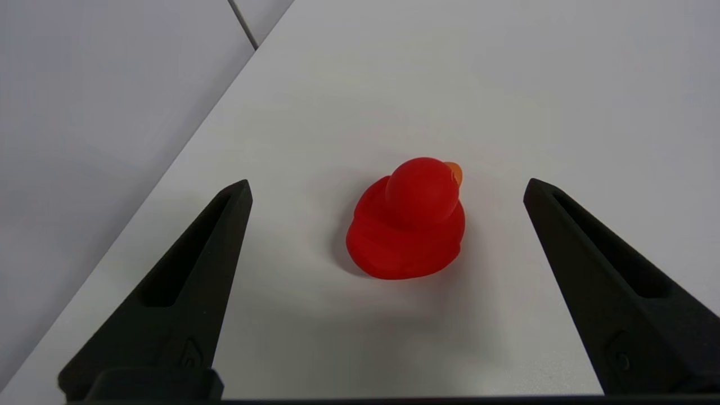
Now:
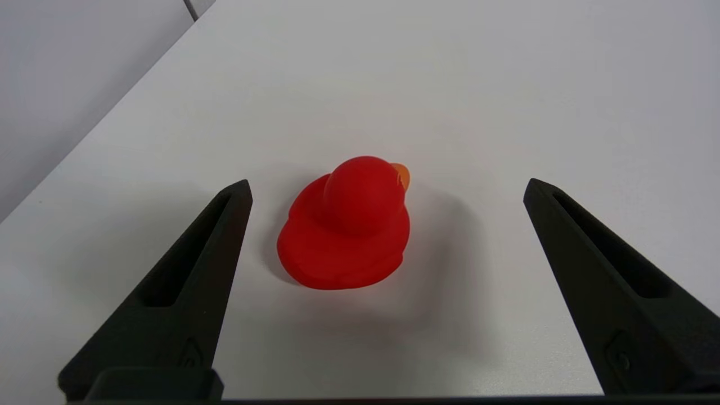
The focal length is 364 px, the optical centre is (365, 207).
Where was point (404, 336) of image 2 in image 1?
[466, 320]
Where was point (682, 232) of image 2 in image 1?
out of view
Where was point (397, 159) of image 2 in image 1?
[451, 159]
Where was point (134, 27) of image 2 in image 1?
[207, 62]
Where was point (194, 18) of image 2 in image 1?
[255, 47]
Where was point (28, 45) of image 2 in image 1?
[134, 89]
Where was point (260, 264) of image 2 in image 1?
[329, 260]
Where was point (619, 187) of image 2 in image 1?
[679, 167]
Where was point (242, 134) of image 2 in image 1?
[305, 146]
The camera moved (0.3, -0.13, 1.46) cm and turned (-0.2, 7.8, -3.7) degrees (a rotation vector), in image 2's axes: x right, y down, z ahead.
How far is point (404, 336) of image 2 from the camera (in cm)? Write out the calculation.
Same point in image 1: (466, 320)
Lens distortion: small
Corrected for the turn = (466, 320) rotated by (0.2, -7.8, 3.7) degrees = (407, 320)
Parallax in y = 320 − 336 = -16 px
Pixels from centre = 320 − 207 = 113 px
Depth = (focal length × move down − pixels from centre × move ahead) ÷ parallax = (364 × (-0.13) − 113 × 1.46) ÷ (-16) = (-47.32 − 164.98) ÷ (-16) = -212.3 ÷ (-16) = 13.3 cm
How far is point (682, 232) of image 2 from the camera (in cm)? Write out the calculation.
Same point in image 1: out of view, so can't triangulate
Depth ≈ 14.6 cm
